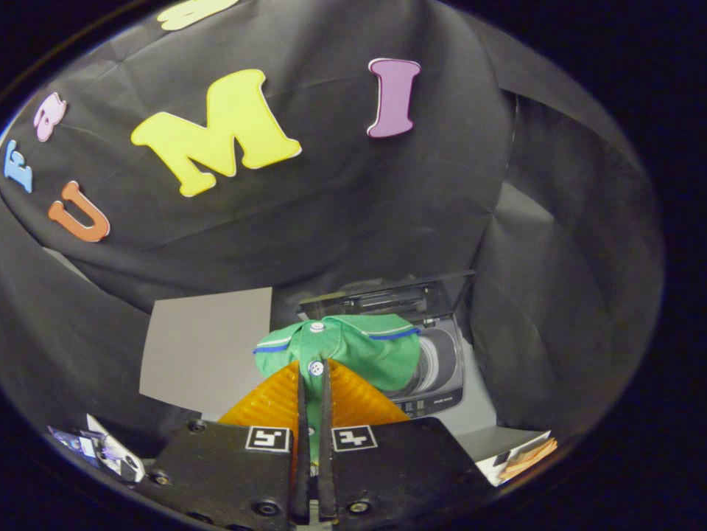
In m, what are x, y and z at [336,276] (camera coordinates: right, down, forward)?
(-0.087, 0.062, 1.204)

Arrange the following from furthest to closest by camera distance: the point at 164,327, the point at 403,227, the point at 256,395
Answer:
the point at 403,227 > the point at 164,327 > the point at 256,395

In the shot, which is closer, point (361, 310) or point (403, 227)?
point (361, 310)

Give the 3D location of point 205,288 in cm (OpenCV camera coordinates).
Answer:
(-70.0, 12.8, 96.7)

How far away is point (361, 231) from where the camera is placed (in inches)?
35.39

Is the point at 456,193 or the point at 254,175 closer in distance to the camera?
the point at 254,175

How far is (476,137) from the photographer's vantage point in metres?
0.475

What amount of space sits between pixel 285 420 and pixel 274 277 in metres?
1.052

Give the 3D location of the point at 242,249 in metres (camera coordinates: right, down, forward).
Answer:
(-0.406, -0.069, 0.807)

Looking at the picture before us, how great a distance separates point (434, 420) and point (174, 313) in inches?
23.29

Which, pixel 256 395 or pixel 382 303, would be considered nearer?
pixel 256 395

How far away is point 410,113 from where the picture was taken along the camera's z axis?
0.477m

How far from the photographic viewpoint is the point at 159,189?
0.450 meters

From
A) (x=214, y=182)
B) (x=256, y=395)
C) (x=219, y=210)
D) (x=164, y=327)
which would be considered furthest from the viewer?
(x=219, y=210)

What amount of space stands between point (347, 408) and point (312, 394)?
35 millimetres

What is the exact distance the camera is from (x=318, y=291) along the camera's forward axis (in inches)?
53.53

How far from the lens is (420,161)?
638 millimetres

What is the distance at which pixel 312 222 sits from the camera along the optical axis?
2.568 feet

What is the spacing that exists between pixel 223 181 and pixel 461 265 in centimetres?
95.8

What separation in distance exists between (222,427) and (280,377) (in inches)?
2.25

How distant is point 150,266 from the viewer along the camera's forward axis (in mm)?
710

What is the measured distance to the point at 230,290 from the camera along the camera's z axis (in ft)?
3.425

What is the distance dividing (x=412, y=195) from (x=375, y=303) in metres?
0.493
